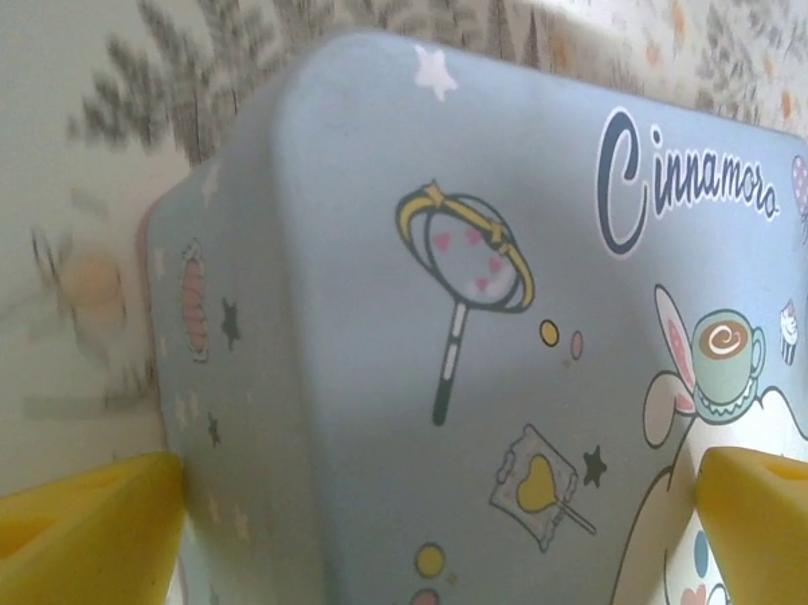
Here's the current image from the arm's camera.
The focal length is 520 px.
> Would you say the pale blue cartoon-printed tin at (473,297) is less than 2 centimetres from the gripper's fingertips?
No.
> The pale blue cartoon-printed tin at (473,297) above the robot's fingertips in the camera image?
Yes.
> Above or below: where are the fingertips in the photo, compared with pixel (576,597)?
Above.
